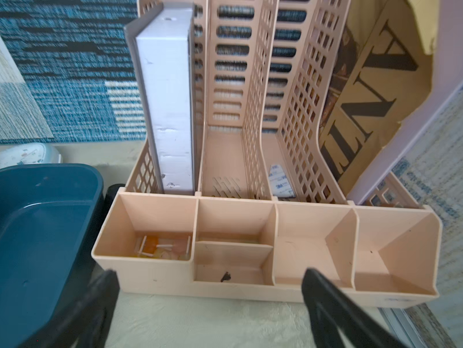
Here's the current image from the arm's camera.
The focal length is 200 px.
Q: How far am I from the dark blue storage box seen at 16,228, measured at the fingertips? Use a full sentence.
A: The Euclidean distance from the gripper fingertips to the dark blue storage box seen at 16,228 is 31.8 centimetres.
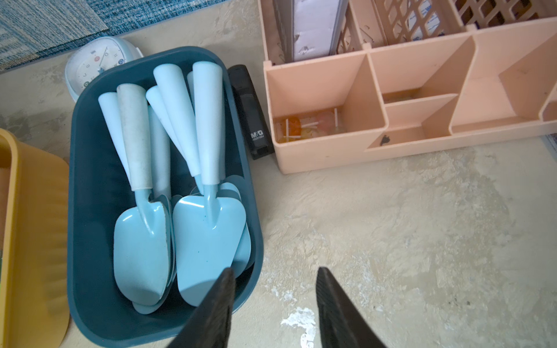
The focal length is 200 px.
Q: How far am I from the peach desk organizer seen at 463,87, measured at the fingertips? Use a full sentence.
A: The Euclidean distance from the gripper fingertips to the peach desk organizer seen at 463,87 is 20.8 centimetres.
